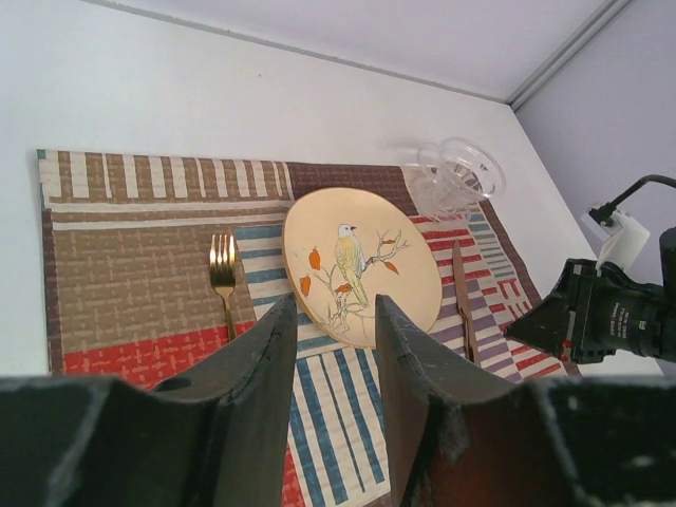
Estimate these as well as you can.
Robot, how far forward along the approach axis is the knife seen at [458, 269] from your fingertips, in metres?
To be level with the knife seen at [458, 269], the gripper must still advance 0.26 metres.
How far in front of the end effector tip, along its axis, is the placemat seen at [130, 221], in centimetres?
Along the tool axis, the placemat seen at [130, 221] sits beyond the tool tip by 19 centimetres.
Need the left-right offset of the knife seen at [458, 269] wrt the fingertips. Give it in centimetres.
The side-to-side move that centers the gripper on the knife seen at [458, 269] is 16 centimetres to the right.
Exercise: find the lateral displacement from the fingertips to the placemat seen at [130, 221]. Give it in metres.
The side-to-side move that centers the gripper on the placemat seen at [130, 221] is 0.19 metres to the left.
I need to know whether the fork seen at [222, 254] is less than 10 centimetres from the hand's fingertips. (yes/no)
no
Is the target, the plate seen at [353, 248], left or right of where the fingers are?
The plate seen at [353, 248] lies to the gripper's right.
